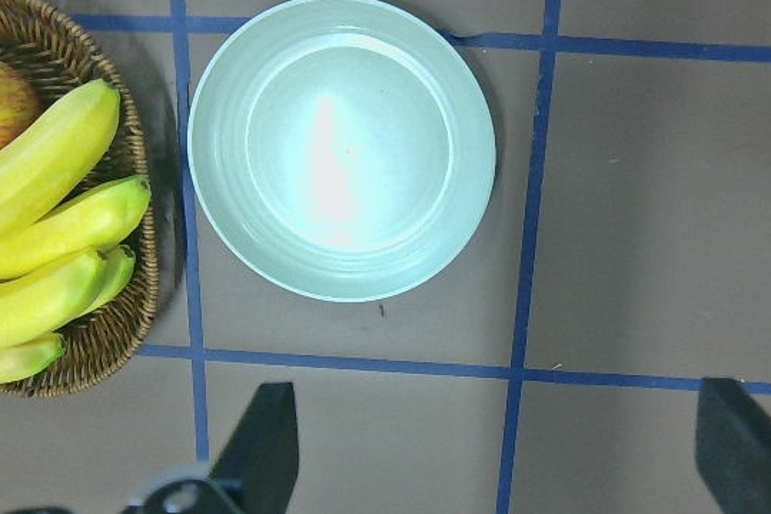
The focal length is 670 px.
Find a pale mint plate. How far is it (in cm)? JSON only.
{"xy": [342, 151], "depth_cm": 44.7}
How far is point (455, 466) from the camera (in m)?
0.53
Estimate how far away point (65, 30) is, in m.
0.40
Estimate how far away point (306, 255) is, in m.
0.46
